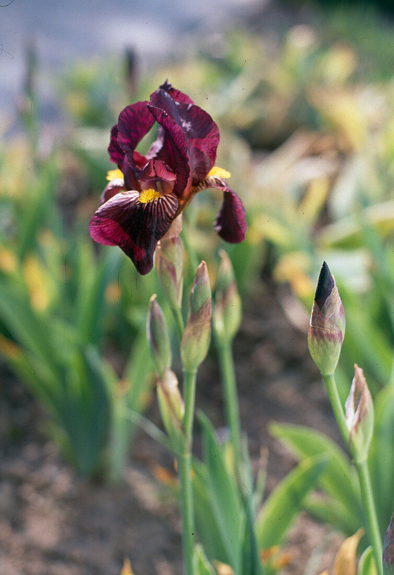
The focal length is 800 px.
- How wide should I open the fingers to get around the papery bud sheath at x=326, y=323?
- ~1.7 cm
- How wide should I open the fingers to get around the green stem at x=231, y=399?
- ~0.8 cm
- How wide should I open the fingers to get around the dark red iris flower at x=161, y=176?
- ~9.4 cm
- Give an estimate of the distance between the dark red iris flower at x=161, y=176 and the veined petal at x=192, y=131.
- ~2.8 cm
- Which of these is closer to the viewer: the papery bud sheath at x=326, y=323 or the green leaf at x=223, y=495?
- the papery bud sheath
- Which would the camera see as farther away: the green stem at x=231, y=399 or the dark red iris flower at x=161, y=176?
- the green stem
